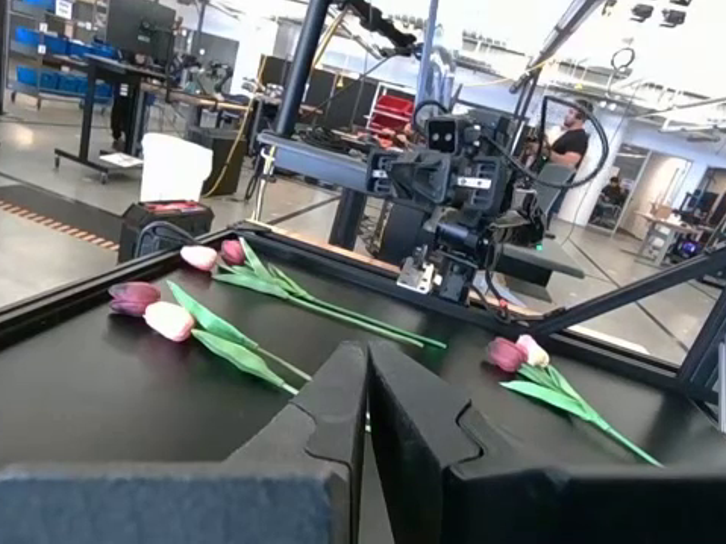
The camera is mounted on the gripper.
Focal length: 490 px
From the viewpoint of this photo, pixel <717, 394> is 0.7 metres away.
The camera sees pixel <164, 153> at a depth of 3.1 metres.
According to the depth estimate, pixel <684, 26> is 4.5 metres from the camera.
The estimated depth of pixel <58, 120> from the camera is 5.4 metres.
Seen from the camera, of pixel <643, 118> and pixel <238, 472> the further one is pixel <643, 118>.
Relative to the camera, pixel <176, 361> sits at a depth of 0.4 metres.
